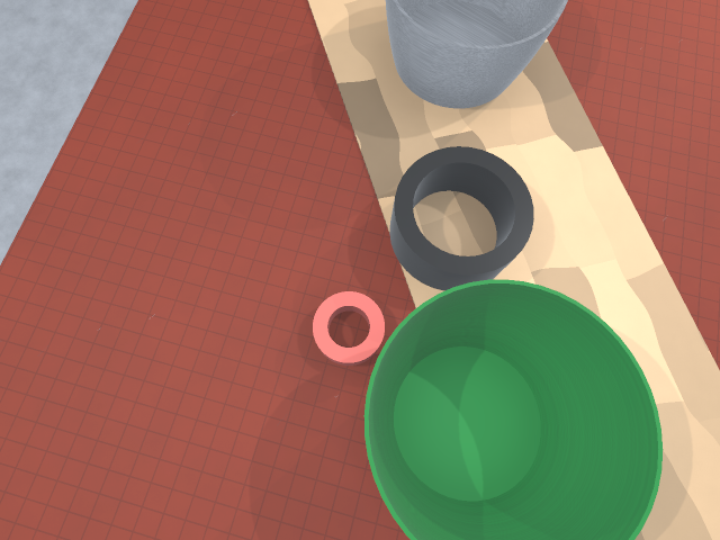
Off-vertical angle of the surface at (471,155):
90°
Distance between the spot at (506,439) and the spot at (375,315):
13 centimetres
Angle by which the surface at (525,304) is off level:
83°
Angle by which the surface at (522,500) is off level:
72°
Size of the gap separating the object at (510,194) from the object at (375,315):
4 centimetres
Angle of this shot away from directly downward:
17°
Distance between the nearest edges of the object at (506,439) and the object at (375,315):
2 centimetres
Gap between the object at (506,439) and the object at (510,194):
3 centimetres
